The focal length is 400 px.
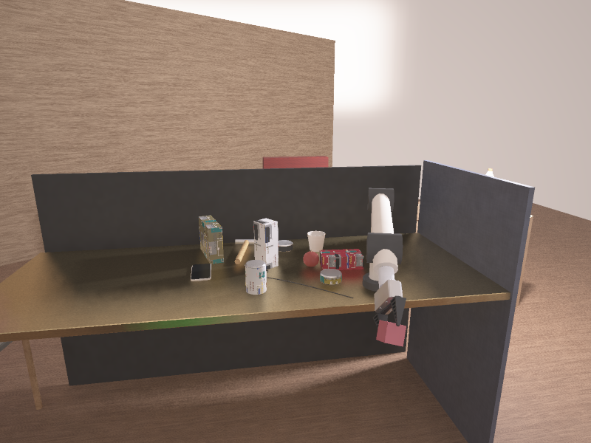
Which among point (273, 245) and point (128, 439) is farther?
point (128, 439)

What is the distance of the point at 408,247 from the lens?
1.903 meters

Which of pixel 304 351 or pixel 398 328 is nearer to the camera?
pixel 398 328

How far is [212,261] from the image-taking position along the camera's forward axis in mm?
1699

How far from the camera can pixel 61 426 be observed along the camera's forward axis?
1.848 meters

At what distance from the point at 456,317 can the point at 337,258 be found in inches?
25.66

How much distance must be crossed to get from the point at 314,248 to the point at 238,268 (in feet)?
1.244

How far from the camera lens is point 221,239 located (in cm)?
169.1

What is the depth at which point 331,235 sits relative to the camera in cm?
213.1

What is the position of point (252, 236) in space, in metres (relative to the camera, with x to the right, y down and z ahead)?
(-0.224, 0.078, 2.062)

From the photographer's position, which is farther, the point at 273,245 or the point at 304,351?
the point at 304,351

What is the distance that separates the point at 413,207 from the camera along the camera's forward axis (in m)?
2.166

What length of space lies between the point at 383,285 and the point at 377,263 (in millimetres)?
68

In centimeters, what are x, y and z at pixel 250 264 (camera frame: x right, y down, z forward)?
(-15.7, 15.2, 140.3)

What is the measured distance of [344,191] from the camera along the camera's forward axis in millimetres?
2078

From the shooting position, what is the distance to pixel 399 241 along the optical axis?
3.508 feet

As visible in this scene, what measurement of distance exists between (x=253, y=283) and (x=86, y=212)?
1.014 meters
